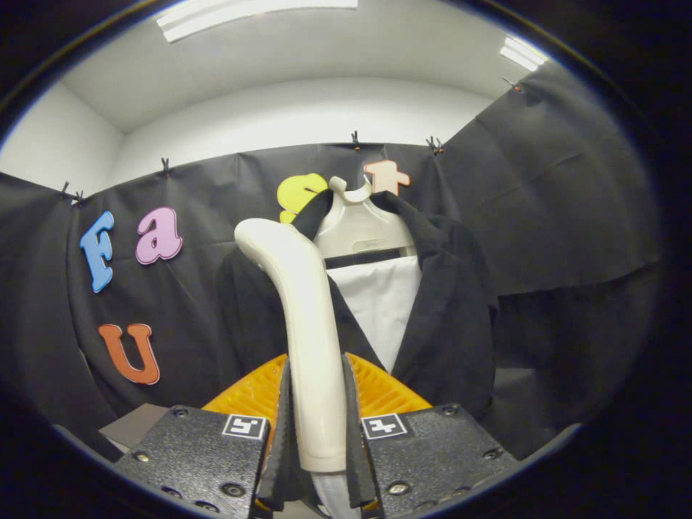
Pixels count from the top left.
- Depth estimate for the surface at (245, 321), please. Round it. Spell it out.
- twenty-three centimetres
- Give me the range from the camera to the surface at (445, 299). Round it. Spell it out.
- twenty-six centimetres
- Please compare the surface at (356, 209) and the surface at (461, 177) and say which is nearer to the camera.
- the surface at (356, 209)
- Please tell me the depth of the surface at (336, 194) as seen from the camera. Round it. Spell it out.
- thirty-two centimetres
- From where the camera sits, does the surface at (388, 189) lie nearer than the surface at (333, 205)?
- no
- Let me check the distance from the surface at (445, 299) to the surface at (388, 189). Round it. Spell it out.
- seventy-one centimetres
